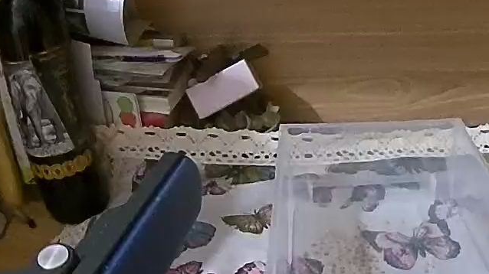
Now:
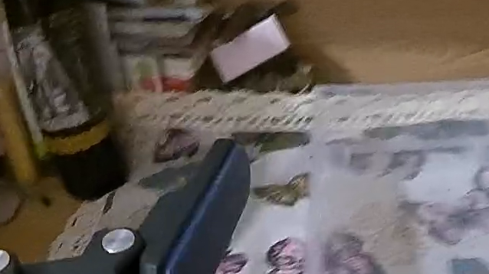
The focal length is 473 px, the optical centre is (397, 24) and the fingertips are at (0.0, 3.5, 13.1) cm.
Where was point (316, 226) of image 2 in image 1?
[280, 251]
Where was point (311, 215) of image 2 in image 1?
[276, 241]
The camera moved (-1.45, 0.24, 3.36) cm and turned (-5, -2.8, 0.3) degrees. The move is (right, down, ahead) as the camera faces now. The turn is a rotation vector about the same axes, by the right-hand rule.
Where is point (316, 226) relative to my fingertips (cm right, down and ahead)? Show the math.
Match in image 1: (280, 251)
Lens distortion: too large to triangulate
Depth by eye ≈ 23.4 cm
Right of the camera ≈ -4.3 cm
Down from the camera ≈ 10.9 cm
From the fingertips = (right, down, depth) − fingertips = (-4.3, 10.9, 23.4) − (0.0, 3.5, 13.1) = (-4.3, 7.4, 10.3) cm
Would closing now pinch that exact spot? no
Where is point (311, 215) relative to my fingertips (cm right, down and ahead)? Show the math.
Match in image 1: (276, 241)
Lens distortion: too large to triangulate
Depth by eye ≈ 24.0 cm
Right of the camera ≈ -4.6 cm
Down from the camera ≈ 10.4 cm
From the fingertips = (right, down, depth) − fingertips = (-4.6, 10.4, 24.0) − (0.0, 3.5, 13.1) = (-4.6, 6.9, 10.9) cm
Would closing now pinch that exact spot? no
